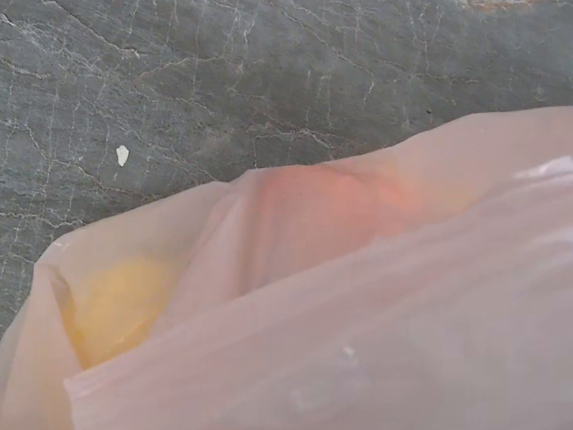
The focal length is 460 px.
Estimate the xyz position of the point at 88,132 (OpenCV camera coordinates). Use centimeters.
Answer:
(-10.0, -4.0, 21.8)

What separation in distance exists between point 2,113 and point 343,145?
183mm

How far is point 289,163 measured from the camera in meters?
0.261

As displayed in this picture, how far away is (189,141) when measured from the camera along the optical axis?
24.0 cm

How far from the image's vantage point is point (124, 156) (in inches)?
8.75

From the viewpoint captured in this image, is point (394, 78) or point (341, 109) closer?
point (341, 109)

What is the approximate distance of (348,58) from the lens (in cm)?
30.1

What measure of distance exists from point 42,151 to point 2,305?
0.073m

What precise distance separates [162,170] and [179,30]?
0.082 metres

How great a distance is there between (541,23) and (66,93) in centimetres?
32.2

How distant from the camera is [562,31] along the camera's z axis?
0.383 m

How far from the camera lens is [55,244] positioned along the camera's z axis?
0.193m

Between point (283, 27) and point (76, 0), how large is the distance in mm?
120

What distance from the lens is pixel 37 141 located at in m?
0.205

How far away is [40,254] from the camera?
0.190m

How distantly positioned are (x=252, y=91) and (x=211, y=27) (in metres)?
0.043

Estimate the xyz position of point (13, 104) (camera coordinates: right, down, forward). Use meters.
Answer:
(-0.135, -0.053, 0.206)

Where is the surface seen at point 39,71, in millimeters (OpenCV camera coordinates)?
(-126, -70, 217)

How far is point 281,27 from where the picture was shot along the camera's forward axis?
11.37 inches
